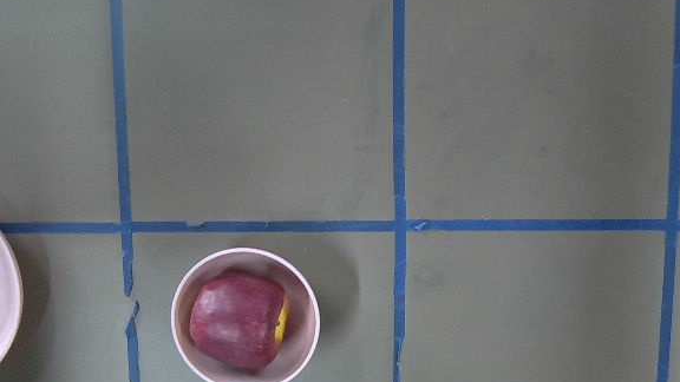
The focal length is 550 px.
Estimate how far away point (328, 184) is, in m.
0.479
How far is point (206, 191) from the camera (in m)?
0.482
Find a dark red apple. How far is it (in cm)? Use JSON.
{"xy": [237, 323], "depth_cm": 43.0}
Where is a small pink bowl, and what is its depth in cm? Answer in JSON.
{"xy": [302, 327], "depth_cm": 47.9}
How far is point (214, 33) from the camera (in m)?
0.465
